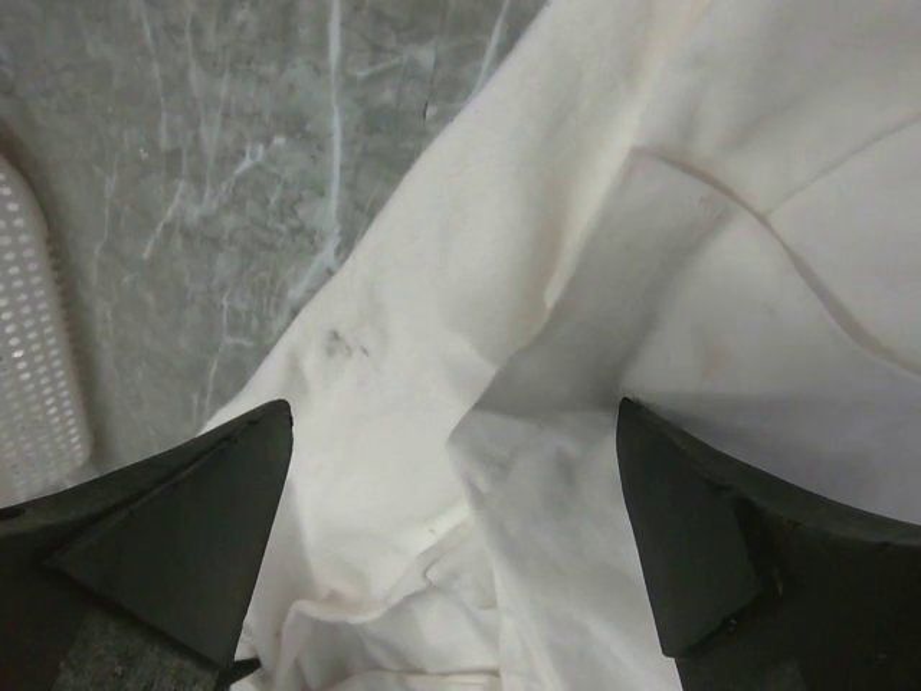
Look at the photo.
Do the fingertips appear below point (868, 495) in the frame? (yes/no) No.
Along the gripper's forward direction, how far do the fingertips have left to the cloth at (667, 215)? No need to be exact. The cloth at (667, 215) is 2 cm ahead.
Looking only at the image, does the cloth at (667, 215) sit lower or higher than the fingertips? The cloth at (667, 215) is higher in the image.
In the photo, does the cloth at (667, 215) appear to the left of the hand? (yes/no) no
